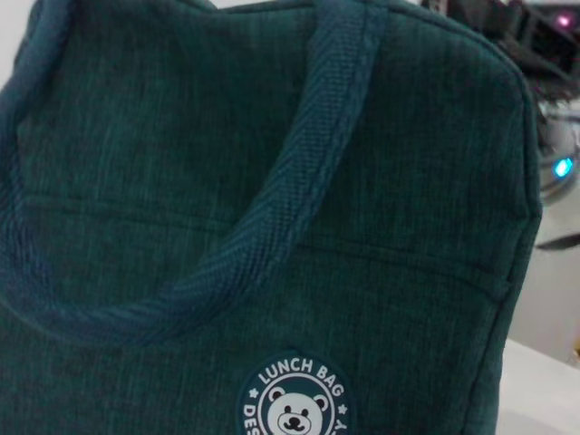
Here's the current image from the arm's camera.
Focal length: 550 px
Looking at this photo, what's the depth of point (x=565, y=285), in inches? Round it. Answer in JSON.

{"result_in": 51}

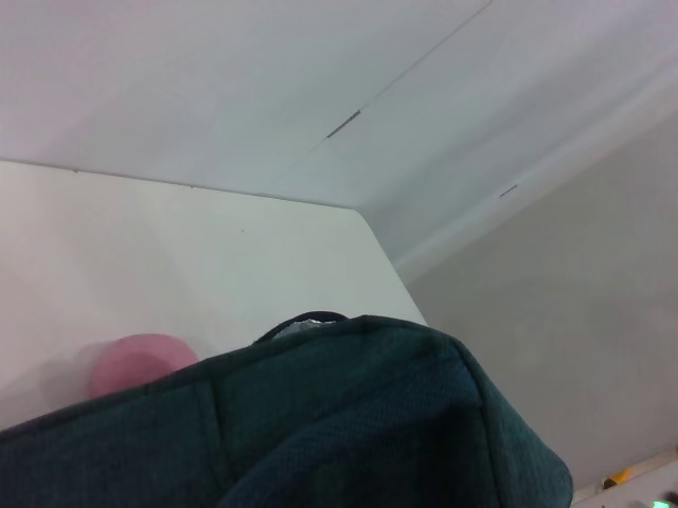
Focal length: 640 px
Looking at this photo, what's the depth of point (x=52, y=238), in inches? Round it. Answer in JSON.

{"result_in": 17}

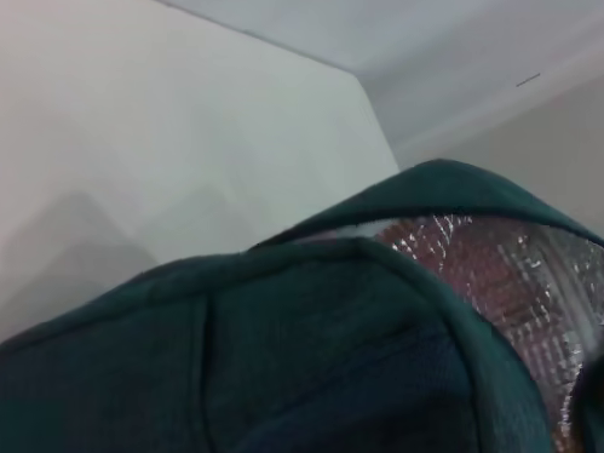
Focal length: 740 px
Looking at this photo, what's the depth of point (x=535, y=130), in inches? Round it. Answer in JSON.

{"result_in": 53}

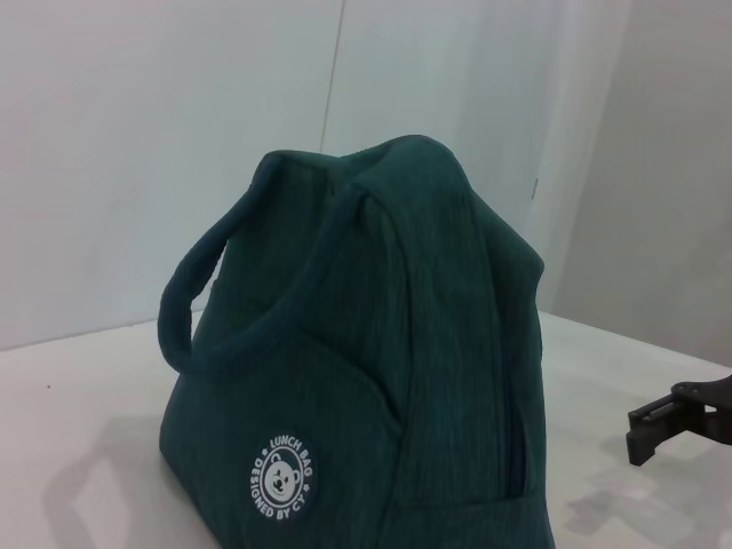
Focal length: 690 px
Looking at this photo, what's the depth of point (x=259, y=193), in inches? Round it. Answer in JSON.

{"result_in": 14}

